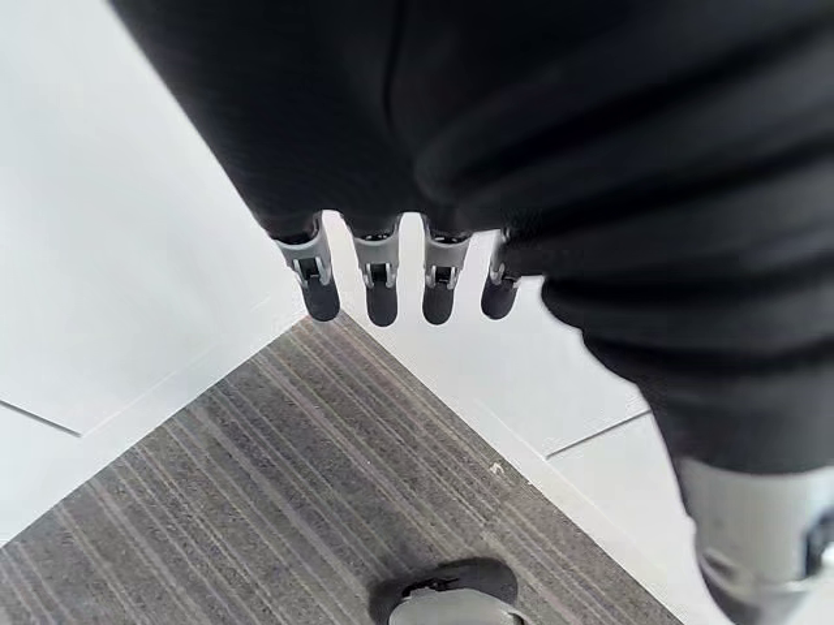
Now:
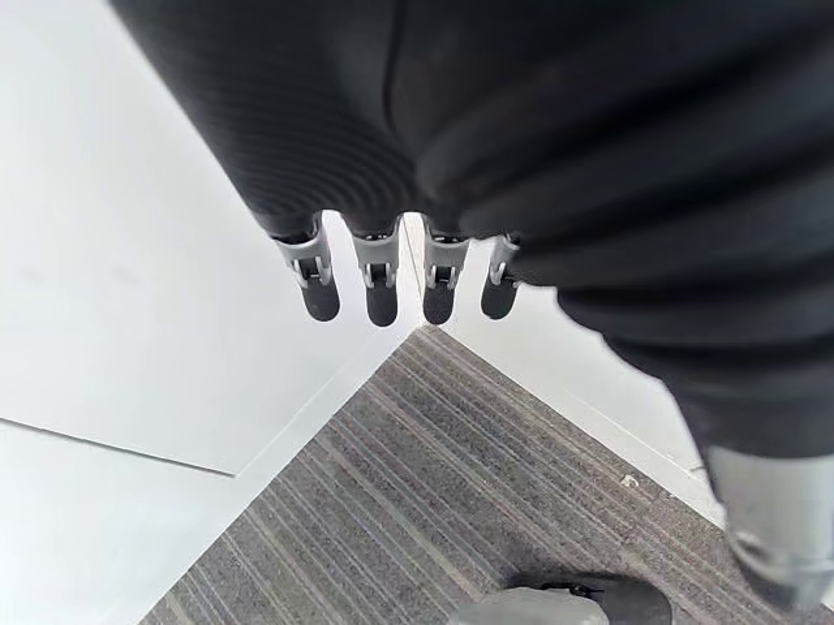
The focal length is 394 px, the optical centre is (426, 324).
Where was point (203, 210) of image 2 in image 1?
[118, 113]
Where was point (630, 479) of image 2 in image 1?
[497, 467]
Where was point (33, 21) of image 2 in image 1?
out of view
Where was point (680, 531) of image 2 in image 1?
[532, 515]
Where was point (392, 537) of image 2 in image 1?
[264, 515]
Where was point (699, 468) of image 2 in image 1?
[555, 455]
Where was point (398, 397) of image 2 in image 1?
[290, 373]
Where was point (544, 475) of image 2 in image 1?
[424, 459]
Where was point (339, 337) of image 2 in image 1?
[238, 300]
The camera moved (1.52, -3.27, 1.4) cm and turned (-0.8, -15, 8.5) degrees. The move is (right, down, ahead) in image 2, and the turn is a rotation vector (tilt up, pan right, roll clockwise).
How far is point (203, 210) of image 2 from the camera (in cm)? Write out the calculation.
Same point in image 1: (118, 113)
Lens distortion: small
Corrected for the turn = (118, 113) rotated by (0.8, 15, -8.5) degrees = (235, 173)
Shift in y = 173 - 210 = -37 px
Pixels from centre = 173 - 324 = -151 px
Depth = (focal length * move down - pixels from centre * move ahead) / shift = (394 * (-3.27) - (-151) * 1.4) / (-37) = (-1288.38 - (-211.4)) / (-37) = -1076.98 / (-37) = 29.1 cm
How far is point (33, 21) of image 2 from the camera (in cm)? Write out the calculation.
Same point in image 1: out of view, so can't triangulate
Depth by eye ~ 16.4 cm
